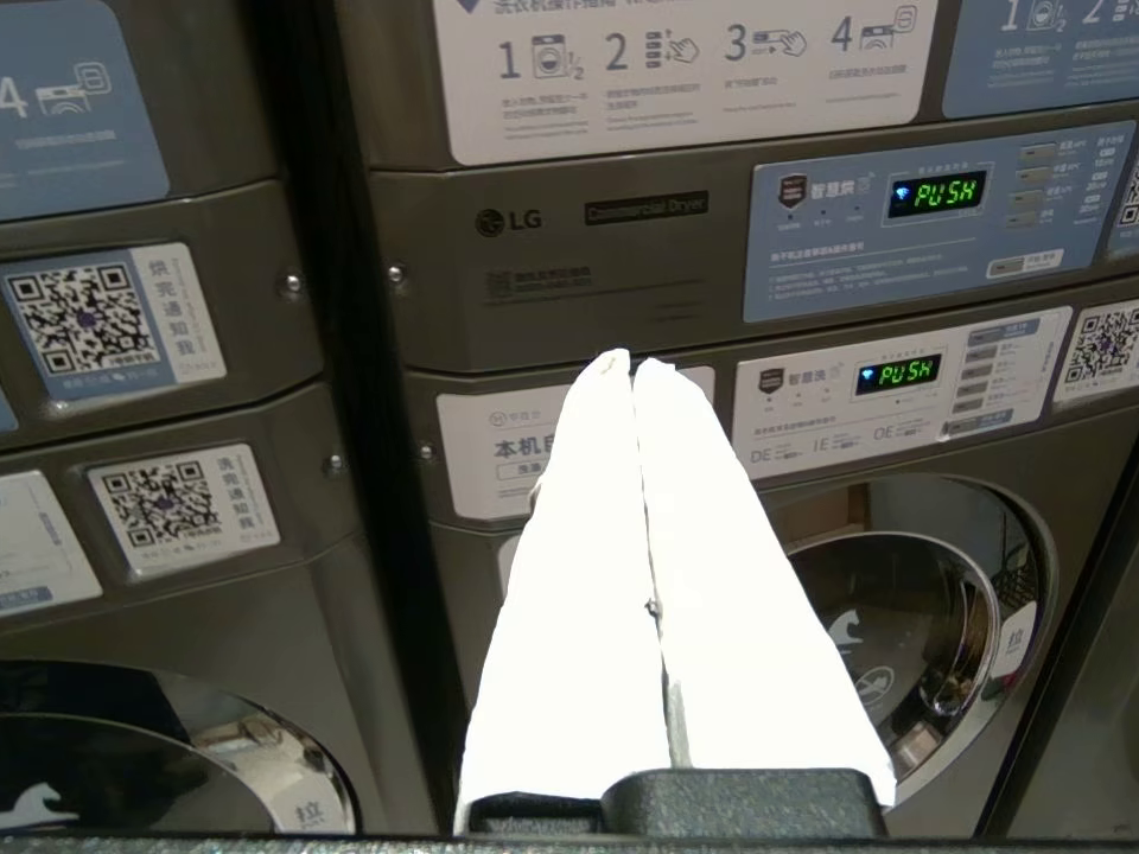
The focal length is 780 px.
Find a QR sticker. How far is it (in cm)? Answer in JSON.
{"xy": [77, 304], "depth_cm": 43.3}
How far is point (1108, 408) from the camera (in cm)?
67.7
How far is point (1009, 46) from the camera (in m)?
0.466
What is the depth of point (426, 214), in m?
0.455
